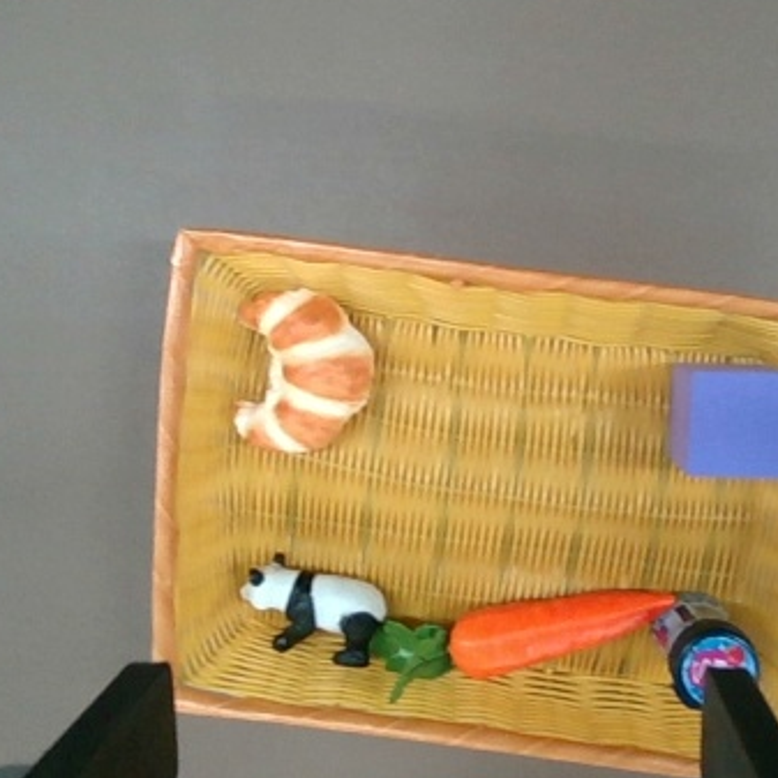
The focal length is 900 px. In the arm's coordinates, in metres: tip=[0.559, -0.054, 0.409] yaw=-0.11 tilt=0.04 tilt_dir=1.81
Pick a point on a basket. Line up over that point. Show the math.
Basket: pixel (504, 469)
Spot straight below the gripper: (488, 446)
Gap right in the picture: about 0.010 m
Gap up in the picture: about -0.015 m
Picture right, in the arm's axes = (cos(yaw), sin(yaw)) = (cos(-0.11), sin(-0.11)) = (0.994, -0.110)
Picture up, in the arm's axes = (-sin(yaw), cos(yaw)) = (0.110, 0.994)
Move = gap right * picture right + gap up * picture up = 0.010 * (0.994, -0.110) + (-0.015) * (0.110, 0.994) = (0.008, -0.016) m
Goal = tip + move = (0.559, -0.054) + (0.008, -0.016) = (0.567, -0.070) m
Length of the move = sqrt(0.008^2 + (-0.016)^2) = 0.018 m
Lined up to begin with (within 0.02 m)? 0.018 < 0.02, so yes
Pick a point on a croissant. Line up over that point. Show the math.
Croissant: pixel (319, 377)
Spot straight below the gripper: (488, 446)
Gap right in the picture: about -0.096 m
Gap up in the picture: about 0.048 m
Picture right, in the arm's axes = (cos(yaw), sin(yaw)) = (cos(-0.11), sin(-0.11)) = (0.994, -0.110)
Picture up, in the arm's axes = (-sin(yaw), cos(yaw)) = (0.110, 0.994)
Move = gap right * picture right + gap up * picture up = -0.096 * (0.994, -0.110) + 0.048 * (0.110, 0.994) = (-0.090, 0.058) m
Goal = tip + move = (0.559, -0.054) + (-0.090, 0.058) = (0.469, 0.004) m
Length of the move = sqrt((-0.090)^2 + 0.058^2) = 0.107 m
Lined up to begin with (within 0.02 m)? 0.107 >= 0.02, so no
